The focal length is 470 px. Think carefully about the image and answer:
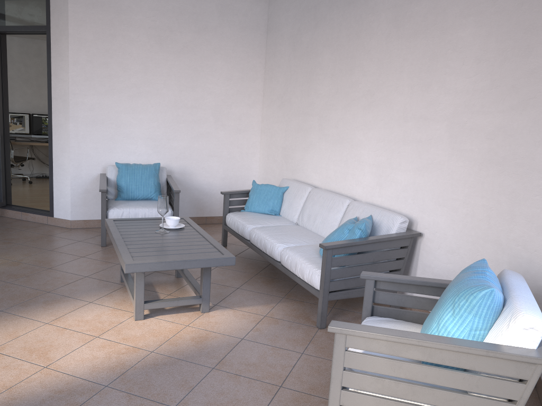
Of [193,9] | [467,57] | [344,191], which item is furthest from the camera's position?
[193,9]

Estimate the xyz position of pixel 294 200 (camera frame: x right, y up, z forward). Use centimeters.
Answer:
(24, 2, 469)

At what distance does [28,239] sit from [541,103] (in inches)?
185

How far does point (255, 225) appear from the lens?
443 cm

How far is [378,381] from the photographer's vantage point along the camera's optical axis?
6.01 feet

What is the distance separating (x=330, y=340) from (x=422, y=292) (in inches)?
32.5

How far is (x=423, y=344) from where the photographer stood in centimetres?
174

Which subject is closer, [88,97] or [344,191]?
[344,191]

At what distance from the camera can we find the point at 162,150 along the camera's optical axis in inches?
222

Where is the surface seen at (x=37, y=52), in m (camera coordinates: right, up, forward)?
(-4.52, 2.92, 9.11)

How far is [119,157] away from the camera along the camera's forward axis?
5.46m

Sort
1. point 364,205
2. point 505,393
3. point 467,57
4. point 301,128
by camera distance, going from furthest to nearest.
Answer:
point 301,128 > point 364,205 > point 467,57 > point 505,393

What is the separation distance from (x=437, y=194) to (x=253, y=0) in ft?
12.2

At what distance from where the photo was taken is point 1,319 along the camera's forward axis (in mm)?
3038

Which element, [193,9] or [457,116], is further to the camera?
[193,9]

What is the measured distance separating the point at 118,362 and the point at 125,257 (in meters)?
0.64

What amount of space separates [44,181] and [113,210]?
5.21 m

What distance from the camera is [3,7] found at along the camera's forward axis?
5.30 metres

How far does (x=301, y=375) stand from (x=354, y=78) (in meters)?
2.67

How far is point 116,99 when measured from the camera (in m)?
5.32

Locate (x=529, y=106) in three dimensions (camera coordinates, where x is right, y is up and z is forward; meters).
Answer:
(1.46, 0.55, 2.65)

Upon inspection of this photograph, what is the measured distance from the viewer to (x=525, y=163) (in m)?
2.67

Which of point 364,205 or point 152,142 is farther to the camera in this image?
point 152,142
